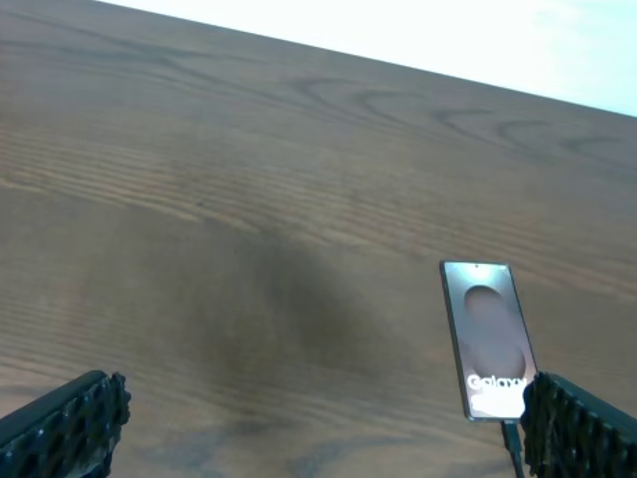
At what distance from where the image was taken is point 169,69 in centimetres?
59.4

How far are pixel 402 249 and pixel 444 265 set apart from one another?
47 millimetres

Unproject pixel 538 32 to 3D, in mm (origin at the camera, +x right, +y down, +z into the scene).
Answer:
(304, -286, 611)

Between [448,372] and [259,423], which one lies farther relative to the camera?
[448,372]

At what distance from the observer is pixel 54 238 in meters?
0.431

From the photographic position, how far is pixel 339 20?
0.634 metres

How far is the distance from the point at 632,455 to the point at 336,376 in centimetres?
34.2

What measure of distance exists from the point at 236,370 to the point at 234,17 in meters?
0.512

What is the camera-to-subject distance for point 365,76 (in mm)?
647

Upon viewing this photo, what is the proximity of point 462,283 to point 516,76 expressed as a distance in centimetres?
38.2

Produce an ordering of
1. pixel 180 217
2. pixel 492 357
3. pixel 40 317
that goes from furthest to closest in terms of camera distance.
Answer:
pixel 180 217
pixel 492 357
pixel 40 317

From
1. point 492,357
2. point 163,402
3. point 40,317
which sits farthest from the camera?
point 492,357

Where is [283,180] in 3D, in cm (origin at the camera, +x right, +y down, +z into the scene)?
(-3.9, -6.7, 51.5)

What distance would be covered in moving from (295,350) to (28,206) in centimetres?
30.1

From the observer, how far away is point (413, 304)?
450 millimetres

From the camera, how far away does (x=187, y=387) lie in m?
0.373

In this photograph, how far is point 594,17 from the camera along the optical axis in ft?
1.920

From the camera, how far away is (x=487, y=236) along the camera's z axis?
0.513 meters

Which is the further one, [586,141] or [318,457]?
[586,141]

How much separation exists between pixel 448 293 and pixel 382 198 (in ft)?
0.440

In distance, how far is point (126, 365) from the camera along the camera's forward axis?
1.231ft

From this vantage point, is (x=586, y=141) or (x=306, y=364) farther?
(x=586, y=141)

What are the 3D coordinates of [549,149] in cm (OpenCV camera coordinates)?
(32.3, -12.5, 62.0)
